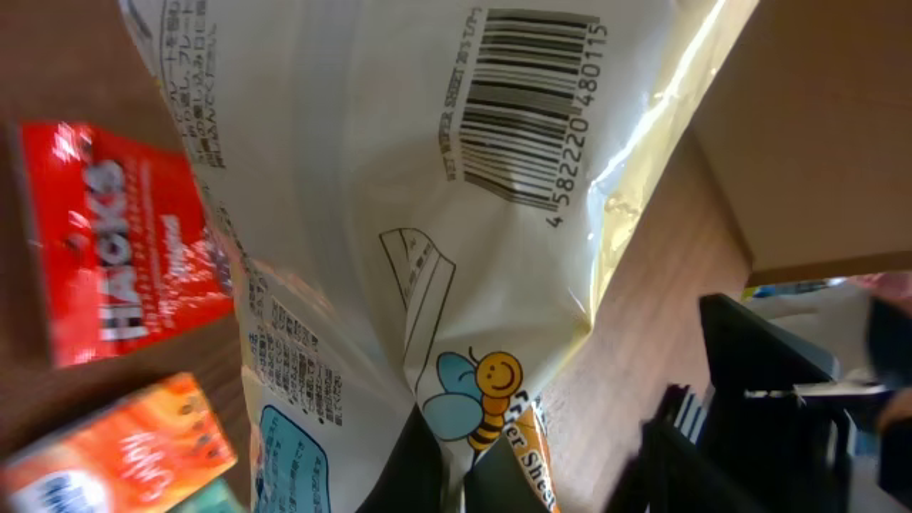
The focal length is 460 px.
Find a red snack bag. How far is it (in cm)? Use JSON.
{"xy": [134, 289], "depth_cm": 22.5}
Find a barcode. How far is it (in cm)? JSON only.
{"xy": [520, 109], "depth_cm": 7.6}
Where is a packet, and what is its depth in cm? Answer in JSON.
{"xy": [128, 462], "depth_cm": 21.2}
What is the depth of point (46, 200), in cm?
21.3
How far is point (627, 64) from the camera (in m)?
0.071
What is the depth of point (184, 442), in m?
0.229
